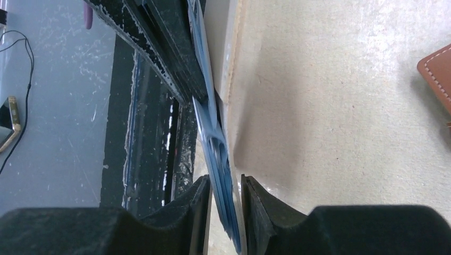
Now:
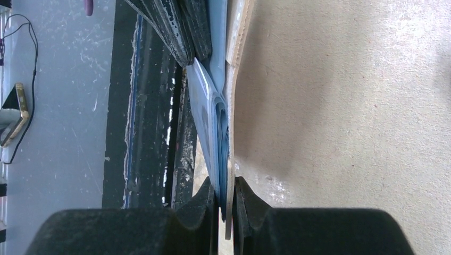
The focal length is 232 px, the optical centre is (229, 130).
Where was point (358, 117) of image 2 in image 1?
[339, 116]
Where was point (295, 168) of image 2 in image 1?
[288, 164]
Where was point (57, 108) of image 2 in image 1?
[53, 119]
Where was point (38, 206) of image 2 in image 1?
hidden
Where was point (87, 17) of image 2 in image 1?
[88, 33]
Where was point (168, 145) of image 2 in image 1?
[168, 150]
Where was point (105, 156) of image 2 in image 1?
[103, 164]
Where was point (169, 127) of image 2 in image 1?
[169, 133]
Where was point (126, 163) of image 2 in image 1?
[126, 169]
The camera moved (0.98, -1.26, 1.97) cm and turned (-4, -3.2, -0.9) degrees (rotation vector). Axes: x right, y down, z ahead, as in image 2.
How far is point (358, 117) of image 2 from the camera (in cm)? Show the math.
Match in image 1: (339, 116)
Lens distortion: small
With the camera's turn undone = (339, 116) rotated by (4, 3.2, 0.9) degrees = (356, 101)
Parallax in y = 101 - 117 = -16 px
Pixels from centre = 101 - 130 = -29 px
Depth = (focal length * move down - pixels from centre * move ahead) / parallax = (232 * (-1.26) - (-29) * 1.97) / (-16) = (-292.32 - (-57.13)) / (-16) = -235.19 / (-16) = 14.7 cm
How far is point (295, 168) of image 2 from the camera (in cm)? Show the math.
Match in image 1: (288, 164)
Lens distortion: small
With the camera's turn undone = (288, 164) rotated by (4, 3.2, 0.9) degrees = (301, 149)
Parallax in y = 149 - 168 = -19 px
Pixels from centre = 149 - 130 = 19 px
Depth = (focal length * move down - pixels from centre * move ahead) / parallax = (232 * (-1.26) - 19 * 1.97) / (-19) = (-292.32 - 37.43) / (-19) = -329.75 / (-19) = 17.4 cm
